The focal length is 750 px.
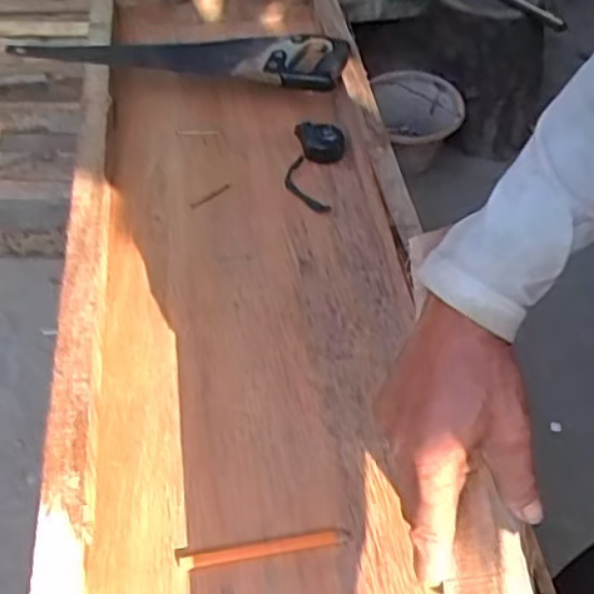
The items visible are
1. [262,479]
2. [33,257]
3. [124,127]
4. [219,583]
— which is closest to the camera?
[219,583]

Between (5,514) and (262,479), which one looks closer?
(262,479)

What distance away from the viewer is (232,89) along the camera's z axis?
1.08m

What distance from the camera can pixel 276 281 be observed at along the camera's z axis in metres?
0.90

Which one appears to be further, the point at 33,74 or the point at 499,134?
the point at 499,134

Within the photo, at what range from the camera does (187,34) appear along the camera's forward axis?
4.397ft

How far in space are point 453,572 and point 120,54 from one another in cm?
87.9

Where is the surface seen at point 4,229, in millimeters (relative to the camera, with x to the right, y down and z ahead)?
(-624, -143, 1591)

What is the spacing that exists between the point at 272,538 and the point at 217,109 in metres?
0.63

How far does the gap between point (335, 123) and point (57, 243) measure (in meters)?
0.75

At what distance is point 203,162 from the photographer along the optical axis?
1036mm

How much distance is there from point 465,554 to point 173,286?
21.34 inches

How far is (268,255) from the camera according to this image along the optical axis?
0.93 meters

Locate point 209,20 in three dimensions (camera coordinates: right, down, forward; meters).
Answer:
(-0.153, -0.487, 1.306)

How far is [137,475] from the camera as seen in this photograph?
0.71 metres

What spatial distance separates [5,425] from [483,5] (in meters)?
1.40

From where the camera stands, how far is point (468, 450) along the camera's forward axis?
16.23 inches

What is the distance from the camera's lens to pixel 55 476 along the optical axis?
0.64m

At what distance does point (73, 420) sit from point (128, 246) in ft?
0.87

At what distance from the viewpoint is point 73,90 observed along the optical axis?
69.11 inches

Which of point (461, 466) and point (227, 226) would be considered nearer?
point (461, 466)

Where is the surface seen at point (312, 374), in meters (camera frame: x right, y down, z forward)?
(0.017, 0.082, 0.800)

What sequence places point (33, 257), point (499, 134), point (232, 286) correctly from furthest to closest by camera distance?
point (499, 134) > point (33, 257) > point (232, 286)
